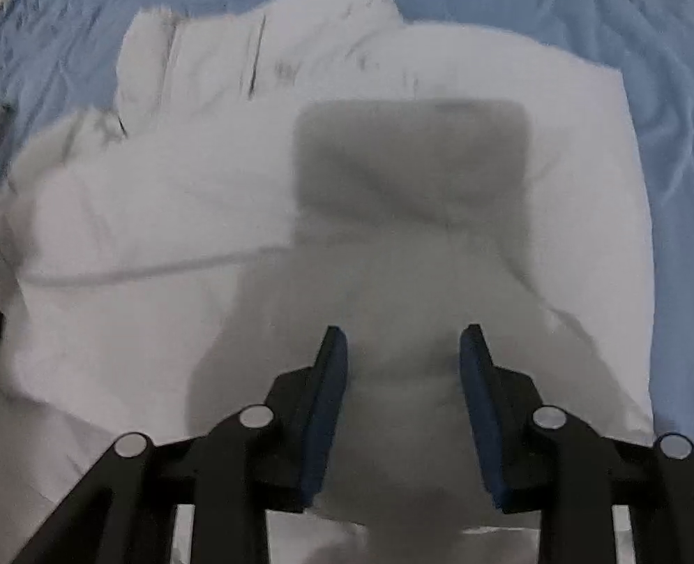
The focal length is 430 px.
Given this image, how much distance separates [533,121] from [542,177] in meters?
0.025

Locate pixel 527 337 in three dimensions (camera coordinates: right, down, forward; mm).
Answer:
(57, 19, 129)

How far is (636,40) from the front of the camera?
0.663 feet

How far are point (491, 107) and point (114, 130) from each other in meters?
0.238

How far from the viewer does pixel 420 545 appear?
120 mm

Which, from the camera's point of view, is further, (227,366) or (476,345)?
(227,366)

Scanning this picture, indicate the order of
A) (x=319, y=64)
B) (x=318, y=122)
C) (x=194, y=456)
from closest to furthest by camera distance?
(x=194, y=456)
(x=318, y=122)
(x=319, y=64)

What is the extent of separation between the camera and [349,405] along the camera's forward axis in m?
0.134

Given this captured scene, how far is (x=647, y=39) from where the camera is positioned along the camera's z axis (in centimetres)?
19.9

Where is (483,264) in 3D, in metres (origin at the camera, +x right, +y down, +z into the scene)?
(0.045, -0.006, 0.139)

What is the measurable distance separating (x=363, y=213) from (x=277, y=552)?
0.421 feet

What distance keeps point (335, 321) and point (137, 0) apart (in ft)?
1.862

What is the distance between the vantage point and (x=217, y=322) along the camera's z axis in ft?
0.495

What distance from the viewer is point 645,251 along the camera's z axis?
133 mm

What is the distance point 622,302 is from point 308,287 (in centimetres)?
11.2

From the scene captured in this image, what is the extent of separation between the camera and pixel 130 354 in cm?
15.5

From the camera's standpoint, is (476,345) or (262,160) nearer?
(476,345)

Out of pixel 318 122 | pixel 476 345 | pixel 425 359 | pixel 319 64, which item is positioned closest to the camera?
pixel 476 345

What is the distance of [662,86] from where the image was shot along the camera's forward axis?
184mm

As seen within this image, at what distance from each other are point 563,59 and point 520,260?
0.101m

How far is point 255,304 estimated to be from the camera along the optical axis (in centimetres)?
15.0

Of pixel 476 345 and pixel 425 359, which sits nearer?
pixel 476 345

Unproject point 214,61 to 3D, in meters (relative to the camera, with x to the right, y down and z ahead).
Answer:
(-0.084, -0.129, 0.226)
